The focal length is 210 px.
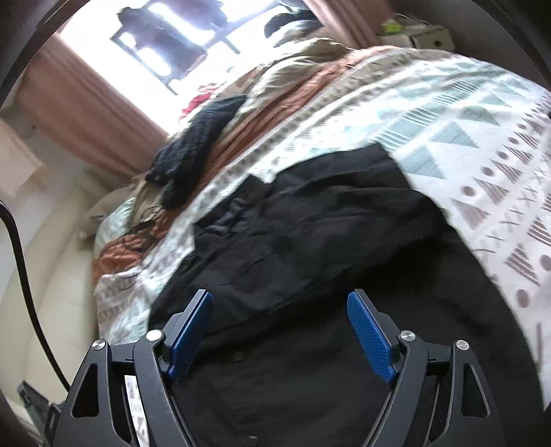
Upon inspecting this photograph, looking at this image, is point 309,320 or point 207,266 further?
point 207,266

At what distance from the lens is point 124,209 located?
855 millimetres

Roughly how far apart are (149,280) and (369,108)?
73.0 cm

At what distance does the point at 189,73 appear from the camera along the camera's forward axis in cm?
125.7

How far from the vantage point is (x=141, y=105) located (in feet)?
3.398

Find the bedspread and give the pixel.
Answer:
(465,113)

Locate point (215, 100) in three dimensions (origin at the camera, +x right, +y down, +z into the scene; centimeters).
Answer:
(-43.2, -92.3, 117.4)

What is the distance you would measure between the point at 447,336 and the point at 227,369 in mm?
240

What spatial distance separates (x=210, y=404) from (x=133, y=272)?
68.7 centimetres

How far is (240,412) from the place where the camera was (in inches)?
6.82

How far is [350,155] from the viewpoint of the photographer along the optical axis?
286 millimetres

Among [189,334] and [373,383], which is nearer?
[189,334]

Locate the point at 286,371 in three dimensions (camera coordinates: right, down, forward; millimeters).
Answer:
(8, 133, 179)

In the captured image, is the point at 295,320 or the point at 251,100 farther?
the point at 251,100

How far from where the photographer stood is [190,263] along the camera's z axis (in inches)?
16.19

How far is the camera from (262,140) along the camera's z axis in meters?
0.531

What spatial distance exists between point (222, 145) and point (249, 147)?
12.8cm

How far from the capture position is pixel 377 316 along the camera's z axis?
8.4cm
